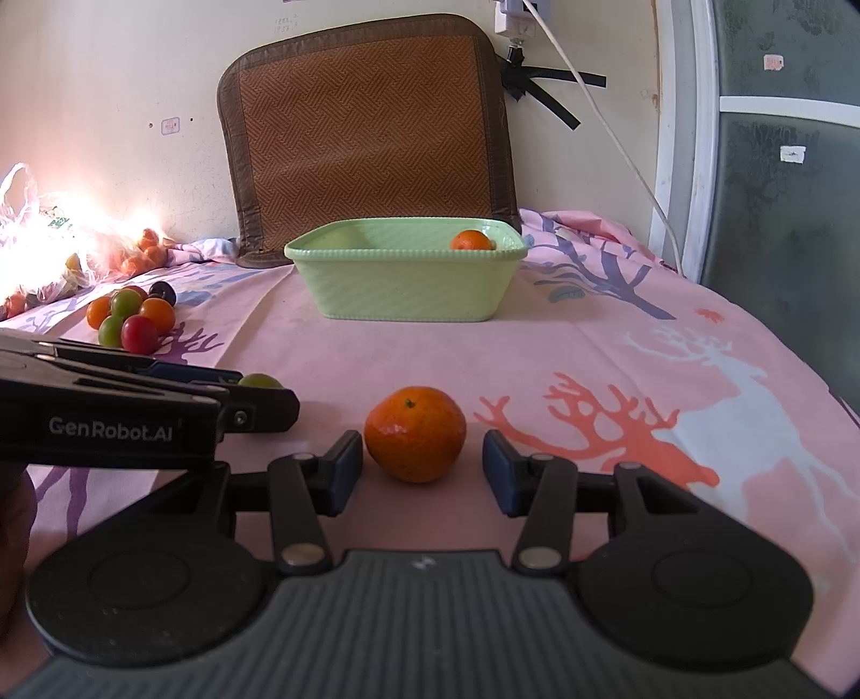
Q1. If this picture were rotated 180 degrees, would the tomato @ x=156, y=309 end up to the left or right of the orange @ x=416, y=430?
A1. right

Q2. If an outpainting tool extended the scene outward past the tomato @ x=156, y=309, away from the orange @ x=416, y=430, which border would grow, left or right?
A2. left

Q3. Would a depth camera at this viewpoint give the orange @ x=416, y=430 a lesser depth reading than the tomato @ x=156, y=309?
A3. yes

